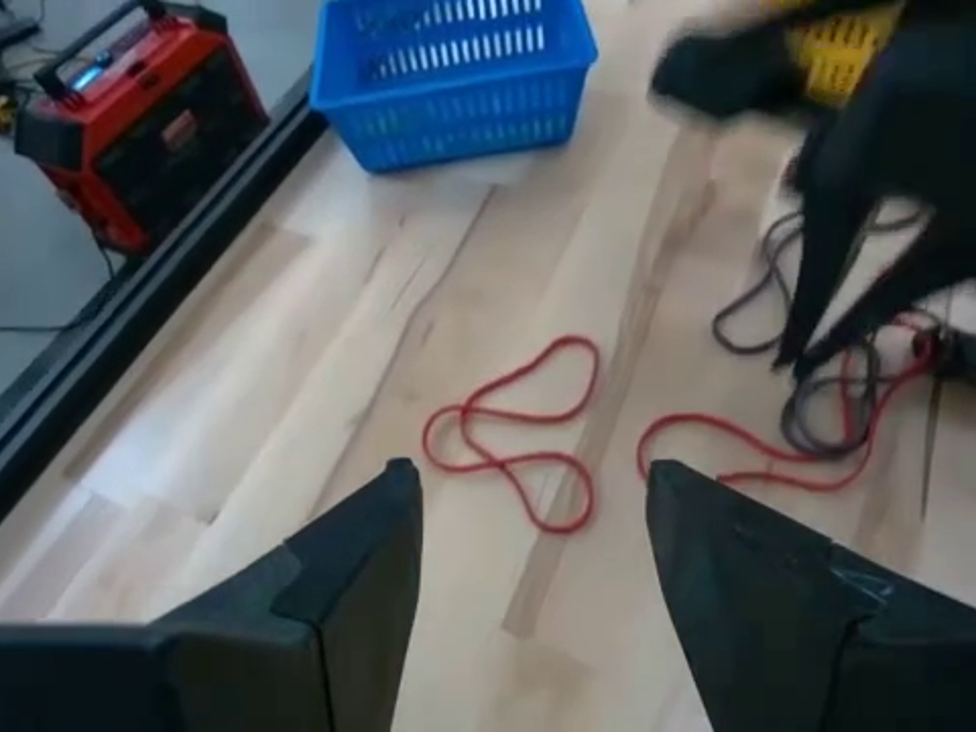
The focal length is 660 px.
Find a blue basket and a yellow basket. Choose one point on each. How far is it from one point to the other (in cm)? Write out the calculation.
Blue basket: at (509, 47), depth: about 42.7 cm
Yellow basket: at (834, 43), depth: about 35.1 cm
Gap across the image: about 17.5 cm
Depth gap = 42.7 - 35.1 = 7.6 cm
Straight-line distance = sqrt(gap across the image^2 + depth gap^2) = sqrt(17.5^2 + 7.6^2) = 19.1 cm
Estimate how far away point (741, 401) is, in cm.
28.0
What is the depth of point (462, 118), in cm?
35.9
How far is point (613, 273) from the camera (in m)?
0.327
